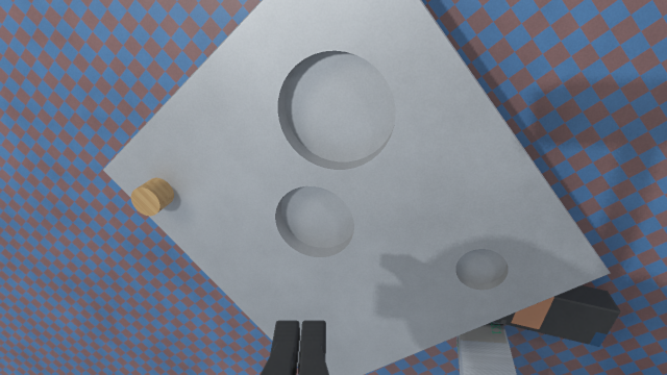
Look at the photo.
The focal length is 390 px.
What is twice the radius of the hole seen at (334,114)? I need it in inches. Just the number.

2

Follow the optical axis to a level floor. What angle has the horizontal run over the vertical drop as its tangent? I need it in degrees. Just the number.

27

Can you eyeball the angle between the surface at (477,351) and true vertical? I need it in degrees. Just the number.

0

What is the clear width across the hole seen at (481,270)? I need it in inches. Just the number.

1

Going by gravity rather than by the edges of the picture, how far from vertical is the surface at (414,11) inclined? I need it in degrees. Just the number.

90

